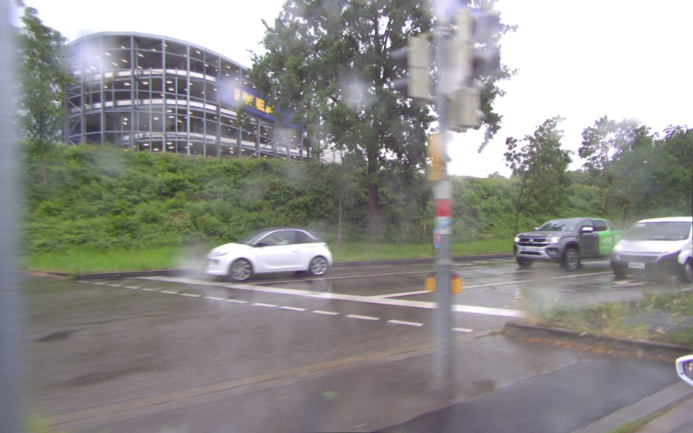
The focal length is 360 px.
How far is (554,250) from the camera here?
11953mm

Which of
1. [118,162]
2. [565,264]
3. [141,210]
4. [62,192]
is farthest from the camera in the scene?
[118,162]

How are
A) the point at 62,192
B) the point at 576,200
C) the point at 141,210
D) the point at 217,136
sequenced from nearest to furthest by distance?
the point at 141,210 < the point at 62,192 < the point at 576,200 < the point at 217,136

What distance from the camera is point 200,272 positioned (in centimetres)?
1154

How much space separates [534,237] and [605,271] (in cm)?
253

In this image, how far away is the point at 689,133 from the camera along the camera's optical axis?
127ft

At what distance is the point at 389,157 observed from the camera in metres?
16.7

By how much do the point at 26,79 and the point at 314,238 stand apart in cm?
917

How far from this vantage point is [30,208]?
58.7ft

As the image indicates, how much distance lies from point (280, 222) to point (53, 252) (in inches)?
405

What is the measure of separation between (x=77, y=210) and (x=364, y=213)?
1729cm

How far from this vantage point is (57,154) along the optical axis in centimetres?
2204

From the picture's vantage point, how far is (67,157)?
66.2 ft

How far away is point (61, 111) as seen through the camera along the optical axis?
19739 millimetres

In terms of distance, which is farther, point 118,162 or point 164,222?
point 118,162

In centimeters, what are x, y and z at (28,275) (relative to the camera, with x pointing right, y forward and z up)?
(-1049, 1163, -177)

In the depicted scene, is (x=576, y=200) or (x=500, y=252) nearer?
(x=500, y=252)

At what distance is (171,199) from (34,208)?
20.5ft

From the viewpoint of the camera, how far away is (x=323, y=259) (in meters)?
10.9

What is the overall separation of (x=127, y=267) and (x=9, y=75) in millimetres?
10673

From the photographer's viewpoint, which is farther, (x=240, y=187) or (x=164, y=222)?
(x=240, y=187)

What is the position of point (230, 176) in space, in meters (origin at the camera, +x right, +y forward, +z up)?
(-8.30, 24.94, 2.88)

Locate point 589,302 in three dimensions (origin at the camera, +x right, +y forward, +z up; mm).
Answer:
(3702, 5481, -1241)
